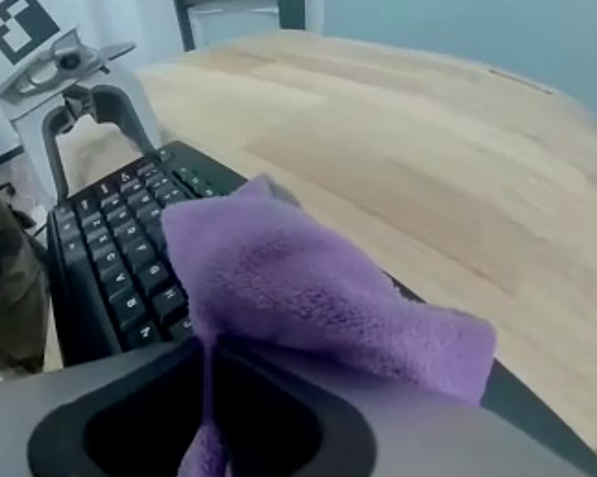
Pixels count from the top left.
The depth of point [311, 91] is 0.353 m.
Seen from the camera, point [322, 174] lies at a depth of 0.229 m.
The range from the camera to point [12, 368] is 0.202 m.
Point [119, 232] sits 0.154 m from the camera.
